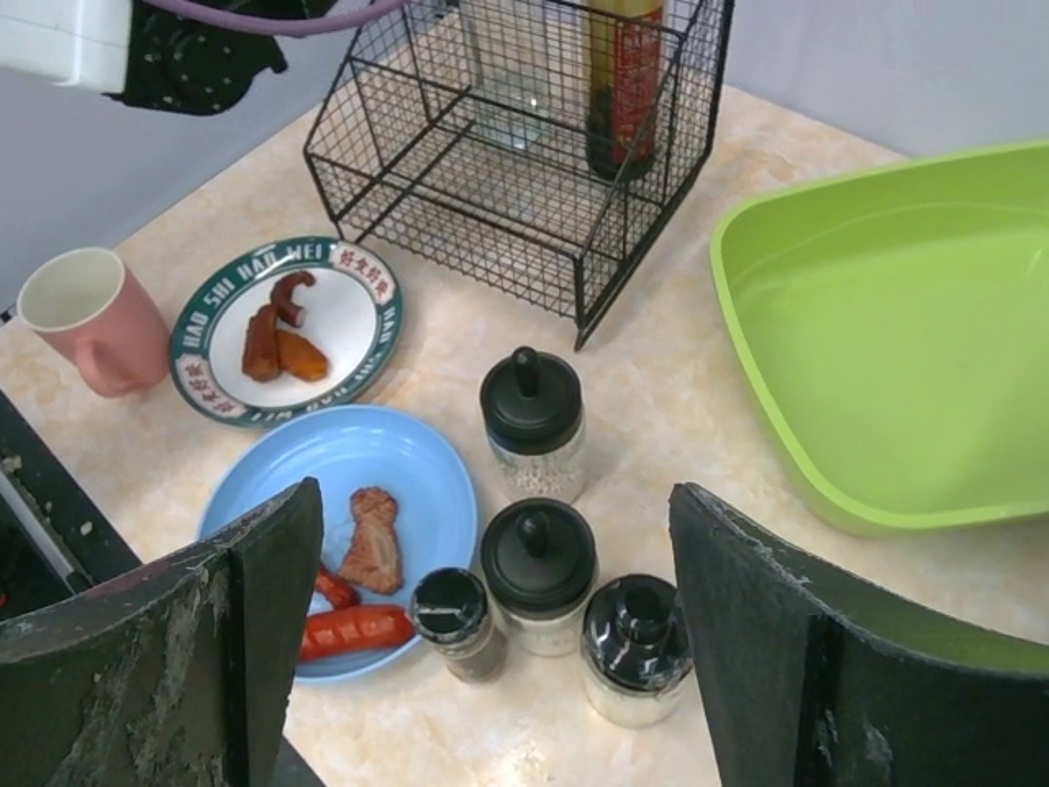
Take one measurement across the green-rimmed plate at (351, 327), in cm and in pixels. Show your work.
Physical size ≈ 19.7 cm
Edges: (173, 364), (400, 295)
Size in the image = √((400 - 173)² + (364 - 295)²) = 237 px
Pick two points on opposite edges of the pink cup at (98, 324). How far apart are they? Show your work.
Physical size ≈ 7.7 cm
Edges: (65, 357), (140, 283)
Size in the image = √((140 - 65)² + (357 - 283)²) = 105 px
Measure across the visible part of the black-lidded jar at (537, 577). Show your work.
Physical size ≈ 5.8 cm
Edges: (485, 577), (595, 577)
Size in the image = 595 - 485 = 110 px
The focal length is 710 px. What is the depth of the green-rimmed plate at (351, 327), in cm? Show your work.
Depth = focal length × physical size / size in the image = 710 × 19.7 / 237 = 59.0 cm
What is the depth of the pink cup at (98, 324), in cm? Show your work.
Depth = focal length × physical size / size in the image = 710 × 7.7 / 105 = 52.1 cm
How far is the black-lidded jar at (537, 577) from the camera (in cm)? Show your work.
Depth = focal length × physical size / size in the image = 710 × 5.8 / 110 = 37.4 cm
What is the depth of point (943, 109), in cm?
60.8
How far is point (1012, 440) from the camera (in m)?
0.493
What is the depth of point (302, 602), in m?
0.132
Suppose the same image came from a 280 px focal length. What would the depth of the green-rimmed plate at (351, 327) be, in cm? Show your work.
Depth = focal length × physical size / size in the image = 280 × 19.7 / 237 = 23.3 cm
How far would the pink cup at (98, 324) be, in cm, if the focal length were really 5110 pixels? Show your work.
Depth = focal length × physical size / size in the image = 5110 × 7.7 / 105 = 374.7 cm
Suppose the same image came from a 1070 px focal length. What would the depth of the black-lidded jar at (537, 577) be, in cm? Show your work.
Depth = focal length × physical size / size in the image = 1070 × 5.8 / 110 = 56.4 cm
